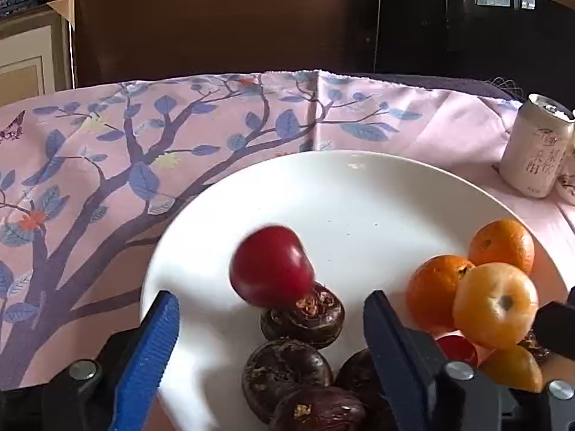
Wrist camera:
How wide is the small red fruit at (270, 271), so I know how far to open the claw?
~3.6 centimeters.
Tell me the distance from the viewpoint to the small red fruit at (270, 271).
~15.8 centimeters.
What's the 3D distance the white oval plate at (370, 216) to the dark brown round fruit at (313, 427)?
~17.6 centimeters.
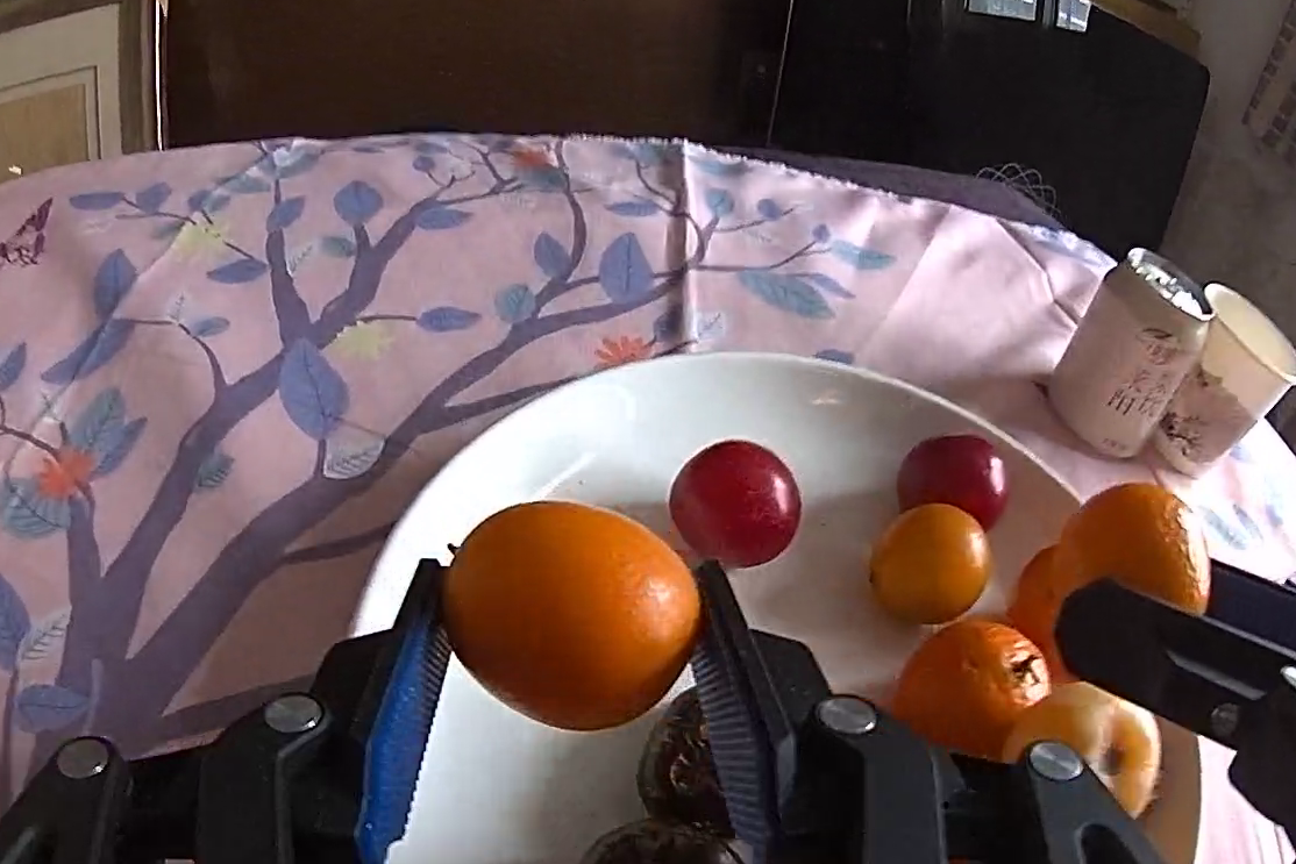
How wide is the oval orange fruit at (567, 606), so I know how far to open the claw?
~3.8 centimeters.
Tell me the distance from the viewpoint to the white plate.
~15.8 centimeters.
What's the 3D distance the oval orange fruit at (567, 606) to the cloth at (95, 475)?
~21.2 centimeters.
